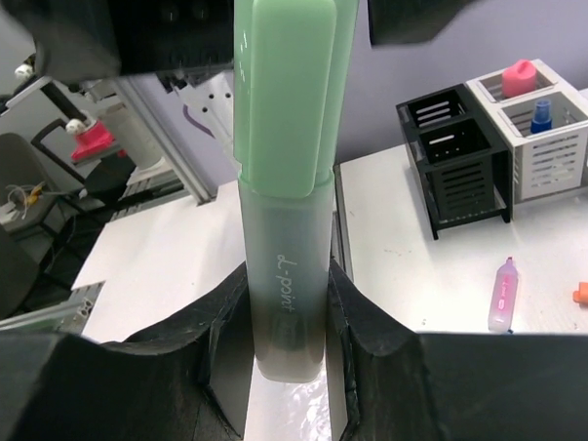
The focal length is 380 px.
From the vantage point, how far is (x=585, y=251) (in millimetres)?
456

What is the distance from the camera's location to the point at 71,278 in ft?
7.890

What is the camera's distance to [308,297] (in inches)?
4.12

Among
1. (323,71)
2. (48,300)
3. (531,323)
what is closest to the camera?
(323,71)

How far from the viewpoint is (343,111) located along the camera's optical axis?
2.476 ft

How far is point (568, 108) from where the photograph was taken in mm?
472

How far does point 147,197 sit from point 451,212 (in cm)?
79.5

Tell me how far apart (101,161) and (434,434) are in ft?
6.589

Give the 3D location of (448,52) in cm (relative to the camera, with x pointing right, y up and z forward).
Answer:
(27.7, 30.3, 67.3)

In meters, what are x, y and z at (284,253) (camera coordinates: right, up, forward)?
(-0.002, -0.008, 0.095)

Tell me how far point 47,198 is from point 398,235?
2.491 m

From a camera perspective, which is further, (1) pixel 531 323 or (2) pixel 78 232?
(2) pixel 78 232

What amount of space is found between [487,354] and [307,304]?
0.076m

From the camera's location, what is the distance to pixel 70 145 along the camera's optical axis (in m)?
1.887

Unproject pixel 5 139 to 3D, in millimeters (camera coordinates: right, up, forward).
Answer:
(-1739, 491, 2334)

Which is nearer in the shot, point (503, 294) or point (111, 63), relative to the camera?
point (111, 63)

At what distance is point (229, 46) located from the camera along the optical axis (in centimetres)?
13.5

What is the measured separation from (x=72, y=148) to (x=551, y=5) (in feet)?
6.462

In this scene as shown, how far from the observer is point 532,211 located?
1.723 feet

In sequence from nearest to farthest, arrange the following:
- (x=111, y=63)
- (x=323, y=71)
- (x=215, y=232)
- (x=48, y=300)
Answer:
(x=323, y=71)
(x=111, y=63)
(x=215, y=232)
(x=48, y=300)

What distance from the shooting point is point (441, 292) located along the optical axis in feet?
1.622

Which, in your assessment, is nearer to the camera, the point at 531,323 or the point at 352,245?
the point at 531,323

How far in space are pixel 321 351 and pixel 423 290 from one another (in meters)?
0.425
